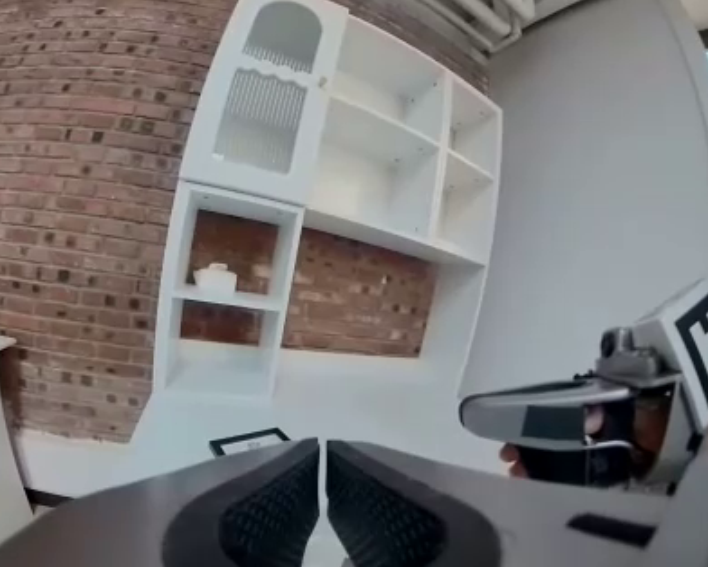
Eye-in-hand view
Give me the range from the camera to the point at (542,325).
41.4 inches
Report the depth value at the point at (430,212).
33.8 inches
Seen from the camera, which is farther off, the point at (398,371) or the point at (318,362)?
The point at (398,371)
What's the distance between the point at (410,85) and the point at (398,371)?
46.4 inches
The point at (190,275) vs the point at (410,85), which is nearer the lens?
The point at (190,275)
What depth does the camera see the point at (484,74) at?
54.7 inches
